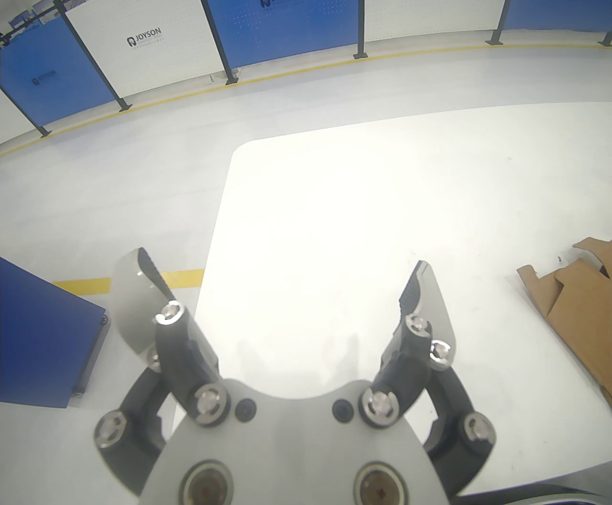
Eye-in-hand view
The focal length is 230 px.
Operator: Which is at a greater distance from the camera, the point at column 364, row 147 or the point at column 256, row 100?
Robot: Farther: the point at column 256, row 100
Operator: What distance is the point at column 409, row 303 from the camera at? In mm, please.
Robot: Maybe 98 mm.
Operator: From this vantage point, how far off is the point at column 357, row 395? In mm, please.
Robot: Approximately 65 mm.
